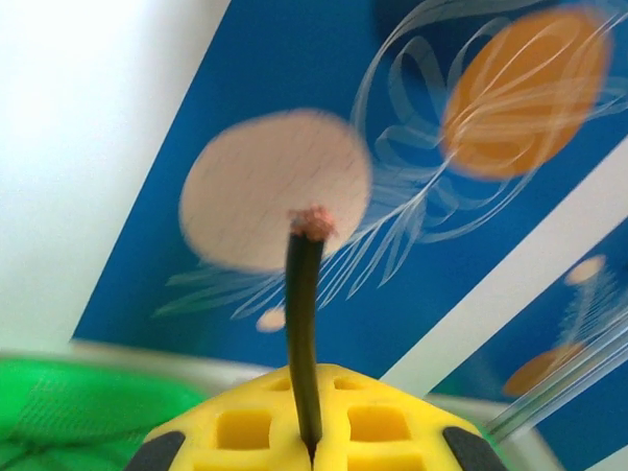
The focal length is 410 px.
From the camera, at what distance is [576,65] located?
1.198ft

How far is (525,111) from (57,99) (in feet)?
1.262

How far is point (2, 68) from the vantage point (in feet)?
0.815

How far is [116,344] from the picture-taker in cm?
42.2

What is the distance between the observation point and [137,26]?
0.255 meters

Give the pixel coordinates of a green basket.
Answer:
[46,411]

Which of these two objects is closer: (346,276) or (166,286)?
(166,286)

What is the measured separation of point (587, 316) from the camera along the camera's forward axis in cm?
67.0

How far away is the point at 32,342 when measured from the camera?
0.389m

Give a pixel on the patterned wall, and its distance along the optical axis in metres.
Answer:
(235, 88), 0.296 metres

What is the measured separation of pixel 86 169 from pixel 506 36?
0.345 metres

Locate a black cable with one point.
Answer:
(304, 318)

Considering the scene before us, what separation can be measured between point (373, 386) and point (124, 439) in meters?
0.489

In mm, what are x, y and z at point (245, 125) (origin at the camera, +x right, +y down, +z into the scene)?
(-53, -85, 315)

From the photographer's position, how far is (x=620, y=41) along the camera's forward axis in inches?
14.26

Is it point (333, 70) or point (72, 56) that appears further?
point (333, 70)

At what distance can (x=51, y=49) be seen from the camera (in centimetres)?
25.0

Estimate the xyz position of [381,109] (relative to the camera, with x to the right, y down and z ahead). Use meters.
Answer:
(0.055, -0.104, 0.339)

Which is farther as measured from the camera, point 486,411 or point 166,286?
point 486,411

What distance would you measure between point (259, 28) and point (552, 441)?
0.874 metres
